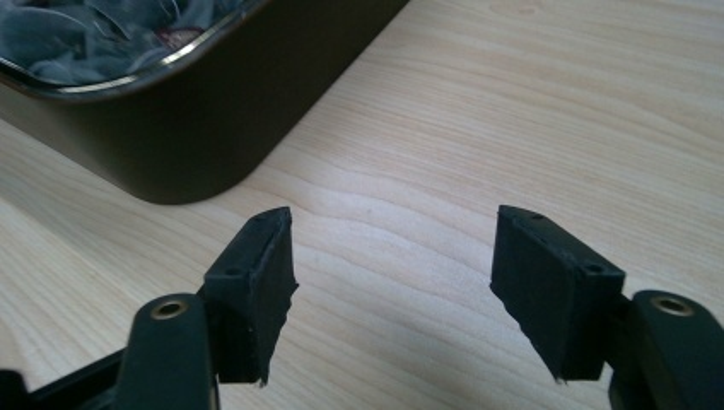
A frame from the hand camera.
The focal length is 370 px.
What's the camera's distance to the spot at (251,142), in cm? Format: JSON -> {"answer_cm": 17.0}
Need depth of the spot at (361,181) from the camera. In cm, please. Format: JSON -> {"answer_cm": 17.3}
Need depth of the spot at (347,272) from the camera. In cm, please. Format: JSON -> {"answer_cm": 14.9}
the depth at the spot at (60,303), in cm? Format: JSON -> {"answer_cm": 15.0}
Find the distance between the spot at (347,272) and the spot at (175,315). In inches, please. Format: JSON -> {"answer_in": 3.5}
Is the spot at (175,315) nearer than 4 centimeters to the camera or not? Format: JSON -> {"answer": false}
